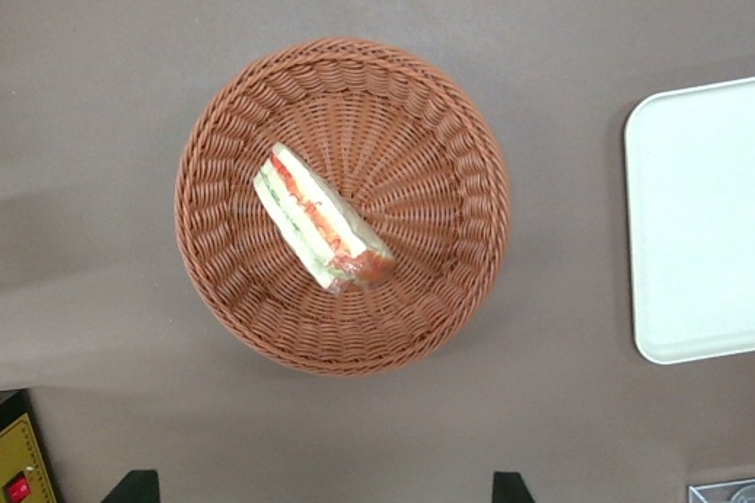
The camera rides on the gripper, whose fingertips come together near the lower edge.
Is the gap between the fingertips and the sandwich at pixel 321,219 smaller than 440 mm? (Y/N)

Y.

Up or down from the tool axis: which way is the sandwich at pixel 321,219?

It's up.

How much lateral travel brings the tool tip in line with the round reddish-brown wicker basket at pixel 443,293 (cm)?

From here, 8.2 cm to the right.

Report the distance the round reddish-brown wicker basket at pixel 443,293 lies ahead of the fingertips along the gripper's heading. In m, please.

0.377 m or so.

